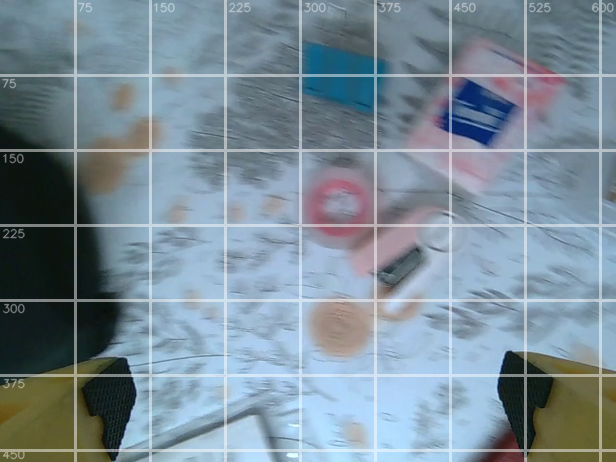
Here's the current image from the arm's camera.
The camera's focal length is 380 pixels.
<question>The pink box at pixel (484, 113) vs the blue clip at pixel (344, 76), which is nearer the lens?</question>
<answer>the pink box</answer>
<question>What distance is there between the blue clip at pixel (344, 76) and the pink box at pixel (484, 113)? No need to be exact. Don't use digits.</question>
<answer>nine centimetres</answer>
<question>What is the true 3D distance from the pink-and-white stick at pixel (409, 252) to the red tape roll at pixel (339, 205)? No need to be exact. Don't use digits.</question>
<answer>six centimetres</answer>
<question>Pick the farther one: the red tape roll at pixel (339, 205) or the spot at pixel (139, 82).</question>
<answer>the spot at pixel (139, 82)</answer>
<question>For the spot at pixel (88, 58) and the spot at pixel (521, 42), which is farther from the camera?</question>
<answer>the spot at pixel (88, 58)</answer>
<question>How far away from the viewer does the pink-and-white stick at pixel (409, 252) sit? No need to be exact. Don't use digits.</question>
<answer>twenty-one centimetres</answer>
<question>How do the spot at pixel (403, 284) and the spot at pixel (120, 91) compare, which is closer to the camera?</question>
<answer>the spot at pixel (403, 284)</answer>
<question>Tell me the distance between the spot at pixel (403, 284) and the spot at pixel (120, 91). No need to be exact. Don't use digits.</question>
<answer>twenty-six centimetres</answer>
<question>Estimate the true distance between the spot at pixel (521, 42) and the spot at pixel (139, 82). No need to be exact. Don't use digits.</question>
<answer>twenty-seven centimetres</answer>
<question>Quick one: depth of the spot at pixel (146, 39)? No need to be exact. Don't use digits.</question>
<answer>twenty-nine centimetres</answer>
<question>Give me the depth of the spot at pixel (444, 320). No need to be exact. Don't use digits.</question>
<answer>twenty-two centimetres</answer>
